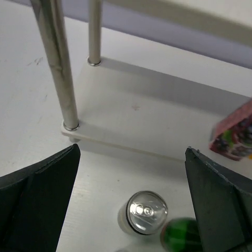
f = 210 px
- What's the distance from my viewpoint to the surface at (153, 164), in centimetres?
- ~44.4 cm.
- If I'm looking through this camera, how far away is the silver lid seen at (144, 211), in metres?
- ~0.265 m.
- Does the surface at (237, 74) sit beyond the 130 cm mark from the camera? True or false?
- False.
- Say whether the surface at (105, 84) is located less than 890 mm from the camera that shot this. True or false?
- True.
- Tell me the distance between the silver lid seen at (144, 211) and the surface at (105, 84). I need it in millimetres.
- ~270 mm.
